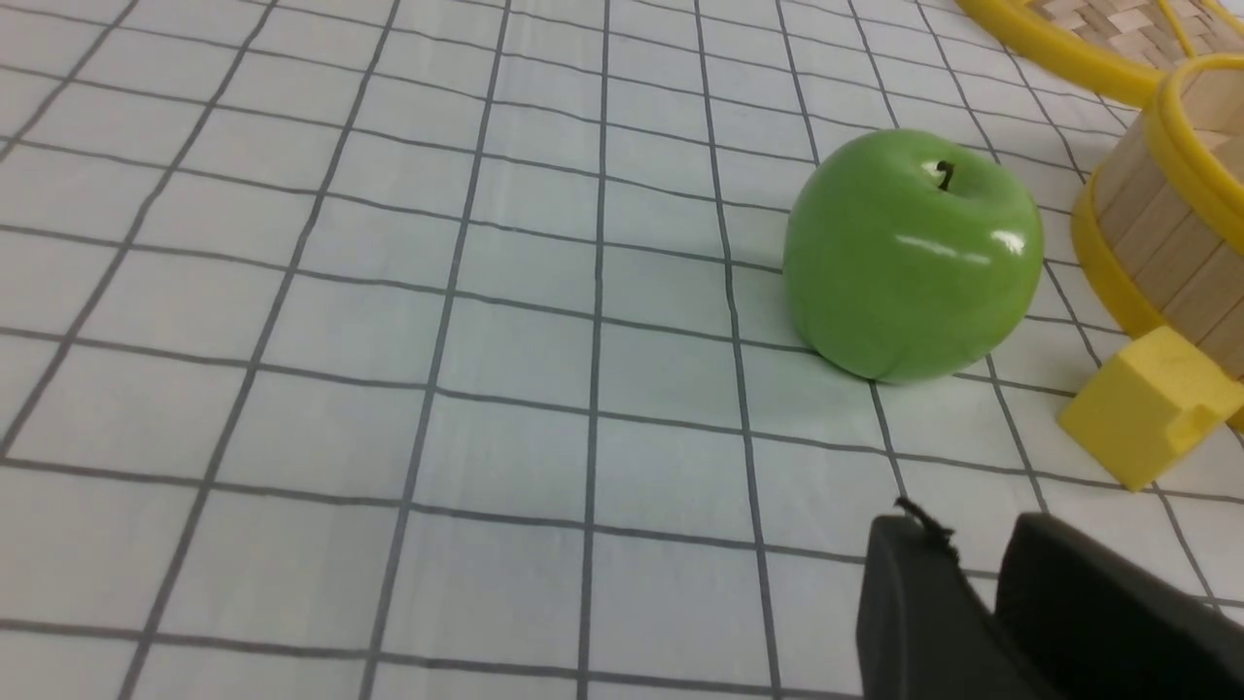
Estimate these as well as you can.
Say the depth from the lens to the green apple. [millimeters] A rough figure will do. 254 millimetres.
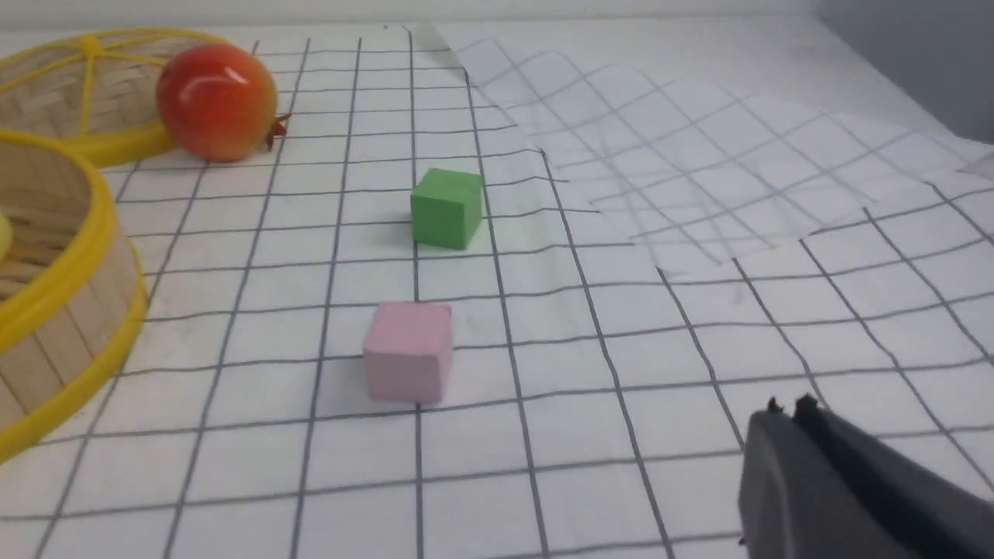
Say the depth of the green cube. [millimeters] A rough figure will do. 405 millimetres.
